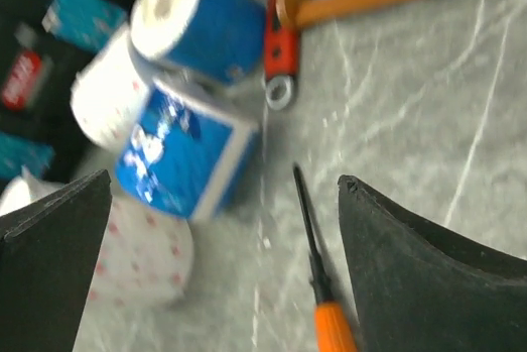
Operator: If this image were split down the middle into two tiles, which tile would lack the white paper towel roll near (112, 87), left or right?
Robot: right
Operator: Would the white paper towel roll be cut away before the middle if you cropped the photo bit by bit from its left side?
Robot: yes
